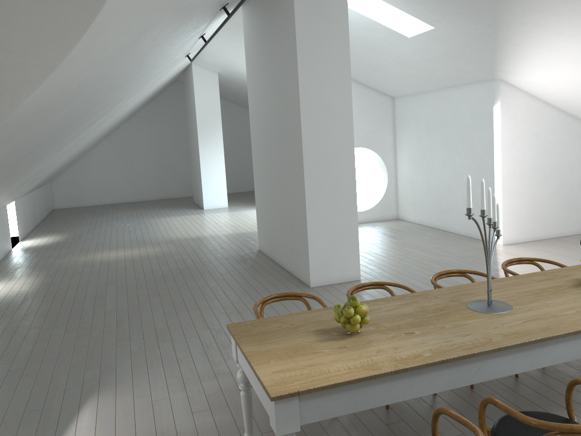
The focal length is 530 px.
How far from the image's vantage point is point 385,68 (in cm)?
945

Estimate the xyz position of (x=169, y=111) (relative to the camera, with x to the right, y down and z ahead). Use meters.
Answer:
(-4.24, -3.74, 18.55)

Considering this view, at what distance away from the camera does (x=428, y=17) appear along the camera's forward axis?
6.78 metres

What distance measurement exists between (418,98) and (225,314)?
21.0ft

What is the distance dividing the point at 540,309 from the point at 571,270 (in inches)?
39.9

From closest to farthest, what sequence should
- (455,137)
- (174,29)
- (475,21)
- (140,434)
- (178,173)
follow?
(140,434)
(174,29)
(475,21)
(455,137)
(178,173)

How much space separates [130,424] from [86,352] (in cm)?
162

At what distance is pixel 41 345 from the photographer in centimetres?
542

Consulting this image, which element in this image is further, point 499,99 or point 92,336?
point 499,99

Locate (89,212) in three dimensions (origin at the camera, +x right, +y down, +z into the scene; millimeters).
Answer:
(-6202, -189, 16446)

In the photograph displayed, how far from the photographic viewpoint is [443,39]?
24.1 feet

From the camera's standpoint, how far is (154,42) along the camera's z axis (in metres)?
4.87

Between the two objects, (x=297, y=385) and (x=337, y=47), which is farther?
(x=337, y=47)

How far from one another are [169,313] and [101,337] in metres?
0.83

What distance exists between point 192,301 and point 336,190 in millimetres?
2267

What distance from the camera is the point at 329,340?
296 centimetres

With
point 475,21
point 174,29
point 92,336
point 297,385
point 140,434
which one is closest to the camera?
point 297,385

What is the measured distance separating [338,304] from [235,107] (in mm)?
16948

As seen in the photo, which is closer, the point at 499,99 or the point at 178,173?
the point at 499,99

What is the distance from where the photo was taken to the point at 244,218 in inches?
515

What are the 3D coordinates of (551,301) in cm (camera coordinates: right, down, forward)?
(164, 53, 334)

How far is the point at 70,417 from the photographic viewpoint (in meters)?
3.94

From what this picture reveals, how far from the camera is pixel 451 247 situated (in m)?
8.52
